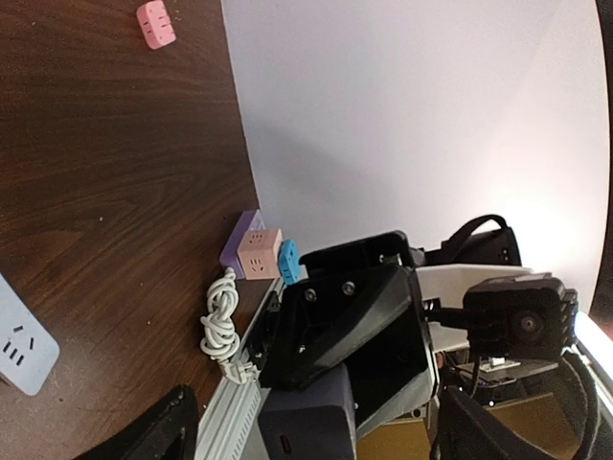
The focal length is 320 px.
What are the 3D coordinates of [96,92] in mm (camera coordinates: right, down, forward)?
(-214, -144, 244)

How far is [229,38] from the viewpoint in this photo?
616 millimetres

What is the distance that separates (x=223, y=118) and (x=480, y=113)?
54.1 cm

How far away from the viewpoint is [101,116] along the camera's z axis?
253 millimetres

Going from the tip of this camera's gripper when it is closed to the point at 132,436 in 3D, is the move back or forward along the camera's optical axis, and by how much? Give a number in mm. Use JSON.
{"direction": "back", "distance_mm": 34}

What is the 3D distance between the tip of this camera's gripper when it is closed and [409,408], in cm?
6.5

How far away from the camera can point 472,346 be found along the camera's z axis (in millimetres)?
141

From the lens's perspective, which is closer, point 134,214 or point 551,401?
point 134,214

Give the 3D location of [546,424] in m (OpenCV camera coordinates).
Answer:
(1.835, 1.465, 1.811)

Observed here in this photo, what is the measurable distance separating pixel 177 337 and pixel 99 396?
13.8cm

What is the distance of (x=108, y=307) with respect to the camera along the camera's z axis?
24.8cm

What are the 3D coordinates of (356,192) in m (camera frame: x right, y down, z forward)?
(0.094, -0.106, 0.716)

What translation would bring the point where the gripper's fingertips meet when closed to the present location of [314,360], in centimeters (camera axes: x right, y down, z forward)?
(-0.1, -1.1, 1.3)

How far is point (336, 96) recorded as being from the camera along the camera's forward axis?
25.62 inches

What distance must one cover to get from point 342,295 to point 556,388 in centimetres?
327.0

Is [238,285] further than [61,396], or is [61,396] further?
[238,285]

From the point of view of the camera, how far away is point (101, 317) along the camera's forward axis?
0.237 metres

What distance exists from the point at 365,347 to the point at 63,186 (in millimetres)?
260

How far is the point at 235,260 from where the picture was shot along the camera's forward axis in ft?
1.599

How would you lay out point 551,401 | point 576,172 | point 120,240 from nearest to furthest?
point 120,240 < point 576,172 < point 551,401

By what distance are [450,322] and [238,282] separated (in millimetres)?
438

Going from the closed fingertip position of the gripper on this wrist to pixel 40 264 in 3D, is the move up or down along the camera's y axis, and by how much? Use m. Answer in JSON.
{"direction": "up", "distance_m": 0.034}

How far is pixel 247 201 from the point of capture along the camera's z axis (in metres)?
0.634

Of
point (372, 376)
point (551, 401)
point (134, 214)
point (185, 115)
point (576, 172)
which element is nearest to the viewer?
point (372, 376)

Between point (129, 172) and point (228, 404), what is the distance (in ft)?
1.155

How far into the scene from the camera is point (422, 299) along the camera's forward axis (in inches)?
6.93

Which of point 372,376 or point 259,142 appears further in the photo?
point 259,142
